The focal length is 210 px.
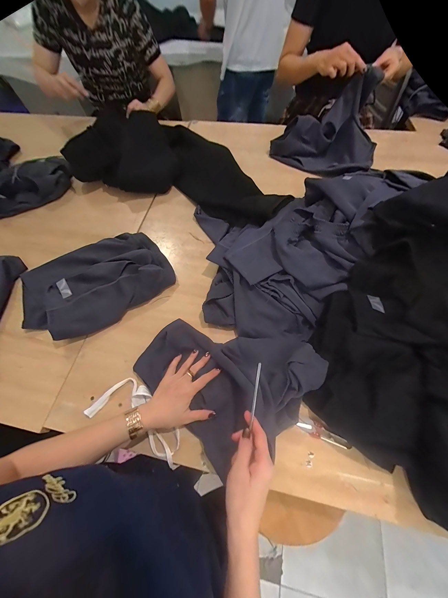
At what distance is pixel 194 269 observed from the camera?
23.79 inches

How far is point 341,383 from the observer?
42.3 centimetres

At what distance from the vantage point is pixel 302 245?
1.679ft

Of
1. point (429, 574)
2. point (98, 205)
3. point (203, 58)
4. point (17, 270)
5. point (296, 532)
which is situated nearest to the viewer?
point (296, 532)

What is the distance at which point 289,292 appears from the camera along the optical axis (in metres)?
0.484

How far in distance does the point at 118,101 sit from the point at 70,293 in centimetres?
93.6

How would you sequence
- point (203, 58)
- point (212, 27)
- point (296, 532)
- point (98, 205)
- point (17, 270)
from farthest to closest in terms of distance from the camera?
point (203, 58) > point (212, 27) > point (98, 205) > point (17, 270) > point (296, 532)

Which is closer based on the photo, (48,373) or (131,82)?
(48,373)

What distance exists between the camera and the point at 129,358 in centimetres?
49.4

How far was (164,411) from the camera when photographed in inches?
16.11

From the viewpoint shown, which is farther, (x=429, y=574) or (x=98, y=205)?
(x=429, y=574)

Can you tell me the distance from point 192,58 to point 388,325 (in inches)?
68.32

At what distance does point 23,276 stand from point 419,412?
0.943 meters

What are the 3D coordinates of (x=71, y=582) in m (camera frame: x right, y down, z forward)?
(-0.111, 0.206, 0.156)

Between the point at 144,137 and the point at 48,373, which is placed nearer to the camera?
the point at 48,373

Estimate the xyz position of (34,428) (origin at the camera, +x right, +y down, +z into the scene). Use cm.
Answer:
(-38.9, 26.6, 44.1)

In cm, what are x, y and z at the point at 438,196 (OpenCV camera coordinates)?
(34.7, -16.6, 34.7)

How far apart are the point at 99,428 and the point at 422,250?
2.049ft

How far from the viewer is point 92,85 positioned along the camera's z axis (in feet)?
2.969

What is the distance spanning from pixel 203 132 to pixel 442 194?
34.19 inches

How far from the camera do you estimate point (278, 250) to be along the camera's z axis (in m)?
0.517

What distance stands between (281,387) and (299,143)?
0.799 meters

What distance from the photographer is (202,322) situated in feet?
1.733
